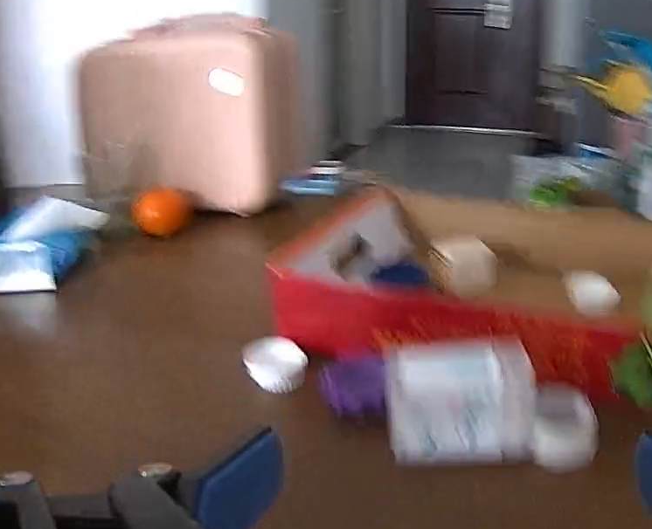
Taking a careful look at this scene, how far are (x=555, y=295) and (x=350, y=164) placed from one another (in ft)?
11.793

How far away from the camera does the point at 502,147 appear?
14.480ft

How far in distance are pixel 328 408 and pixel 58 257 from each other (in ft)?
1.310

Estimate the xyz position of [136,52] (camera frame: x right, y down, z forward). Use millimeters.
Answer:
(-252, -268, 786)

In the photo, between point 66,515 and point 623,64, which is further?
point 623,64

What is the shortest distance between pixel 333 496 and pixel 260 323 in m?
0.232

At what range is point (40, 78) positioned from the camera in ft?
11.342

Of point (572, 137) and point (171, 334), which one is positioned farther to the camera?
point (572, 137)

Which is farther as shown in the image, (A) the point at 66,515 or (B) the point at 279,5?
(B) the point at 279,5

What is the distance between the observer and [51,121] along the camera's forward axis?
353.7 centimetres

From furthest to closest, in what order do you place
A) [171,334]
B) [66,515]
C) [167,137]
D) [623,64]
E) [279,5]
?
[279,5] > [623,64] > [167,137] > [171,334] > [66,515]

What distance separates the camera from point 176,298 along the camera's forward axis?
0.630 meters

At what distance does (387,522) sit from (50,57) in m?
3.713

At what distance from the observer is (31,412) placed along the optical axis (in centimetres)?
45.8

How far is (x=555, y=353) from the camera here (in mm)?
408

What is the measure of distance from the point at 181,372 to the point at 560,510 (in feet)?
0.996

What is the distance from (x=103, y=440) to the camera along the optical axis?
1.387 ft

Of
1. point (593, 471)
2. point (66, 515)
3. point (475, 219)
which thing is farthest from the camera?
point (475, 219)

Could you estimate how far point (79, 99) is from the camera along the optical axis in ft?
2.751

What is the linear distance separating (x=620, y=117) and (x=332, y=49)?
6.552 feet

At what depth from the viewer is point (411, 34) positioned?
4867mm

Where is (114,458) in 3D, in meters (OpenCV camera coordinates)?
(-0.145, 0.125, 0.405)

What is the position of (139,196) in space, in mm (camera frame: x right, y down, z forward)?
(-242, -86, 813)
